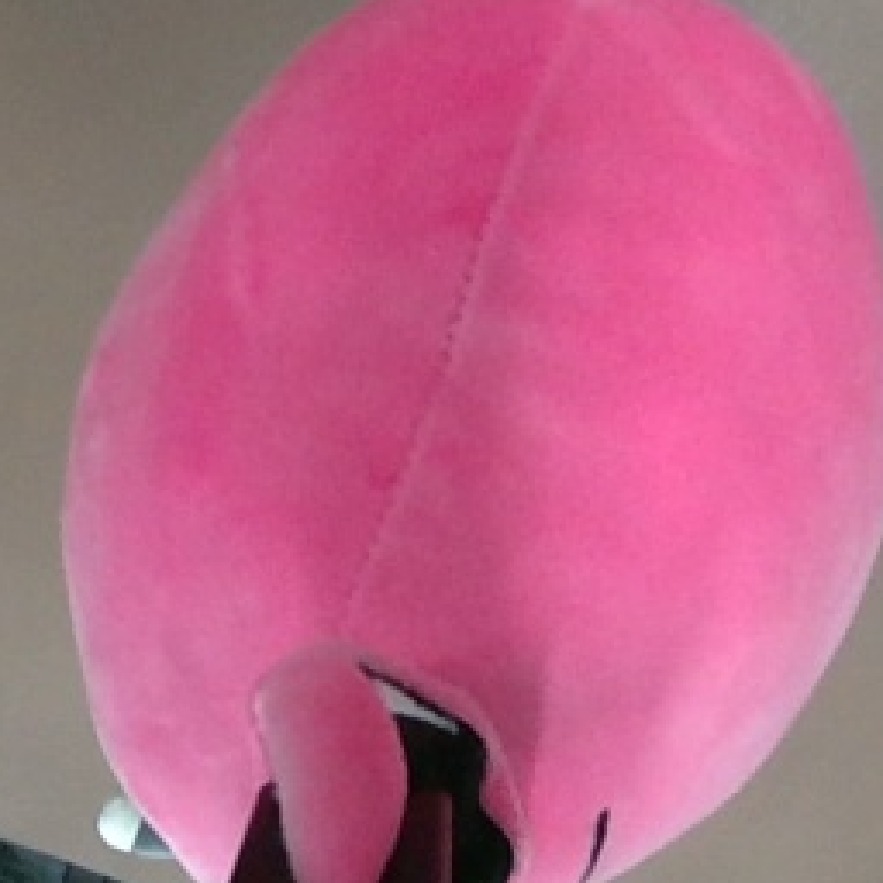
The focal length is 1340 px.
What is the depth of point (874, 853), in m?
0.955
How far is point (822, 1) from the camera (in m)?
0.519
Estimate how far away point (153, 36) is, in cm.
59.3
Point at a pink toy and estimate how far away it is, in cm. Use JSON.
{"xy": [488, 398], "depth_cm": 18.0}
